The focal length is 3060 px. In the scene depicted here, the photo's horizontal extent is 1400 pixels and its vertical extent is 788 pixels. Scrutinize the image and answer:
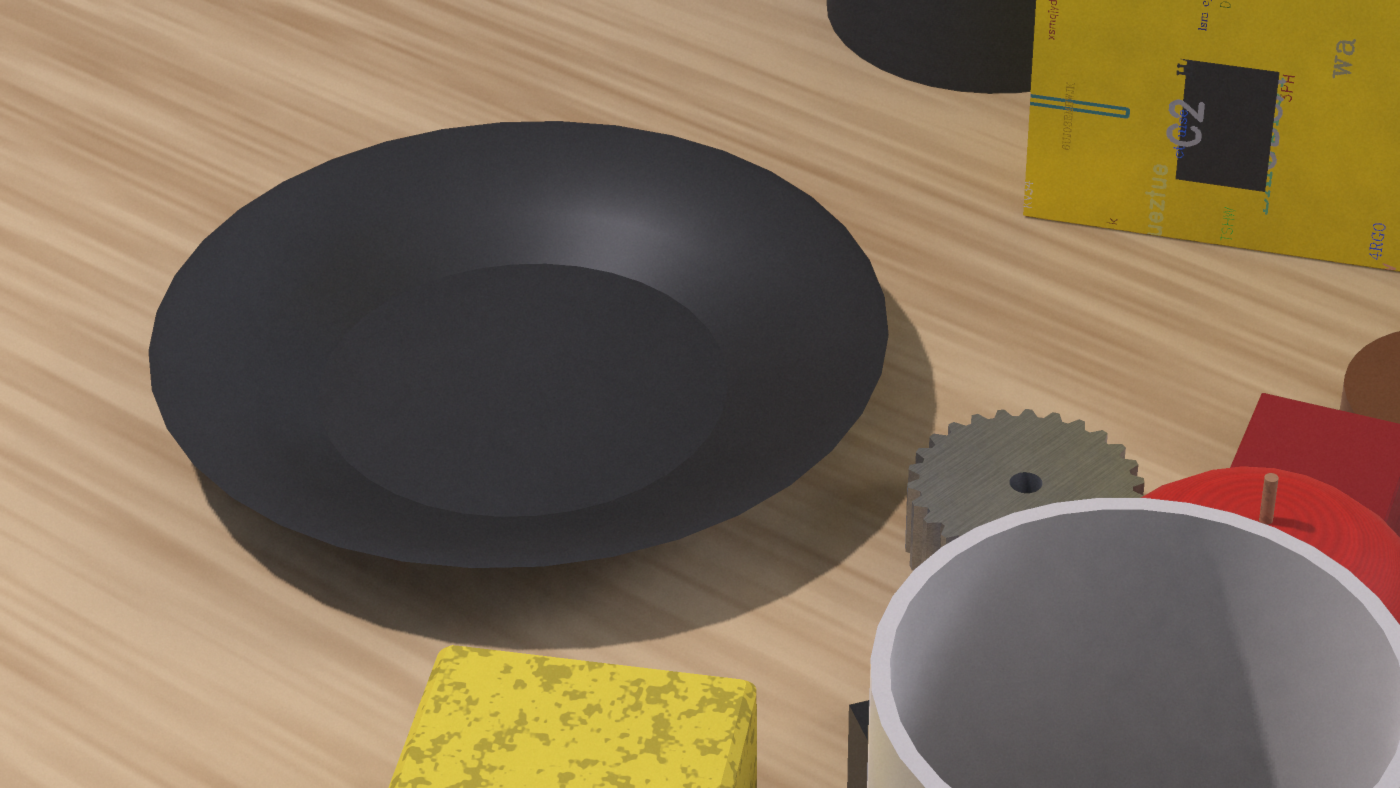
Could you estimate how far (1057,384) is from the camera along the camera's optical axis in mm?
699

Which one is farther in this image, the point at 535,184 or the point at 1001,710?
the point at 535,184

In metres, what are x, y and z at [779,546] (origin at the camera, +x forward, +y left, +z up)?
(0.657, -0.017, -0.033)

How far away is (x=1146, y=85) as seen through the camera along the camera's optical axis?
719 mm

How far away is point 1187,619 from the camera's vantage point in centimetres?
51.3

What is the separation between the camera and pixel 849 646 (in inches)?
24.88

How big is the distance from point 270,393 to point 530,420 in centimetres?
5.9

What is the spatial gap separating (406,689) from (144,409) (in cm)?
11.4

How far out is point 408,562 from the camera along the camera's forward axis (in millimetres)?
655

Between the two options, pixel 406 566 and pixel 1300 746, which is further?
pixel 406 566

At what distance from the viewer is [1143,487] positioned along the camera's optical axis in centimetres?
64.4

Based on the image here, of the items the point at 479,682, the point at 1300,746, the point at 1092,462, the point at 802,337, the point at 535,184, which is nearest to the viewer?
the point at 1300,746

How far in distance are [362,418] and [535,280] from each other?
63 millimetres

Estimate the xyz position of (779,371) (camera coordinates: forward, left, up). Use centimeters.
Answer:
(68.9, -1.8, 0.5)

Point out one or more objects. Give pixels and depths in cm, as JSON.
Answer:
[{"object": "plate", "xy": [518, 344], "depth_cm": 70.8}]

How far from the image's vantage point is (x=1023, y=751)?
53.2cm

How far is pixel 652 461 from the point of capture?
67.4 centimetres

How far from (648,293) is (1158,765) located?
0.744ft
